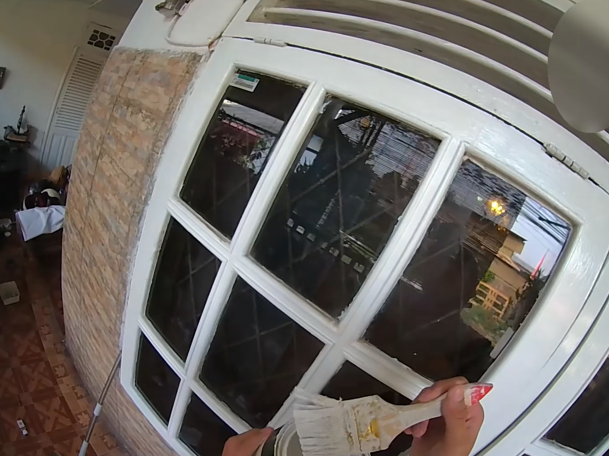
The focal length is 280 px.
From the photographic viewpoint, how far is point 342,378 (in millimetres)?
1057

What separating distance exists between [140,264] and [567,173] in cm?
95.9

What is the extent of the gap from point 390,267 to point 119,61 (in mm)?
1221

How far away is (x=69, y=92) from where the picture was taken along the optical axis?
87.40 inches

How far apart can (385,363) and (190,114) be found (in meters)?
0.661

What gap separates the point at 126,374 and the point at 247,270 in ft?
2.439

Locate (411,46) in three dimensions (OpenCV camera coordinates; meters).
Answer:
(0.202, -0.354, 0.434)

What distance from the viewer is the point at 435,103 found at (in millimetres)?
363

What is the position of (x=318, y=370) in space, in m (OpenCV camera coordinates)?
(0.021, 0.238, 0.428)

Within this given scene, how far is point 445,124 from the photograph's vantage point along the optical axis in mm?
356

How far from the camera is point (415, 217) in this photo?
374 mm

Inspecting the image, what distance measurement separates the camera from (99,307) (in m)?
0.864

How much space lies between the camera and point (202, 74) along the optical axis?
59.0 centimetres

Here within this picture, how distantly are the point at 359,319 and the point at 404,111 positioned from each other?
32.6cm

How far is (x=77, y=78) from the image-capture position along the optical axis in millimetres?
2115

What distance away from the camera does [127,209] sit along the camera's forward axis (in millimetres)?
698

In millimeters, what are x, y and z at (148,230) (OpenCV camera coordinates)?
(-413, 6, 661)
